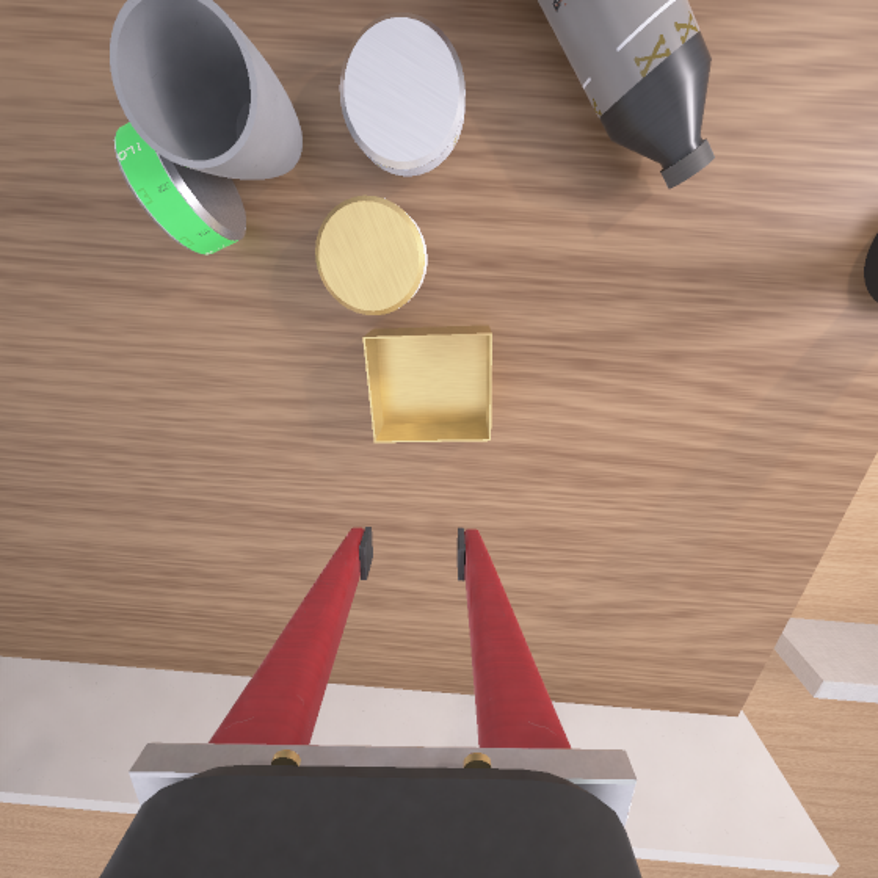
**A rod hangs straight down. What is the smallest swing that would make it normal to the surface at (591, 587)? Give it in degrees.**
about 0 deg

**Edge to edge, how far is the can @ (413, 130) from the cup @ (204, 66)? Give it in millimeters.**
about 32 mm

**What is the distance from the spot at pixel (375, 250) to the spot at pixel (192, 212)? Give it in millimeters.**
about 122 mm

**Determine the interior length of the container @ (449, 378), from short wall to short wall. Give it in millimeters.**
about 100 mm

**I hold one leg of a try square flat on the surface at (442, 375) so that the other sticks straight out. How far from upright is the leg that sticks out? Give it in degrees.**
about 0 deg

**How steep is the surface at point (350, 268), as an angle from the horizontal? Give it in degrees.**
about 0 deg

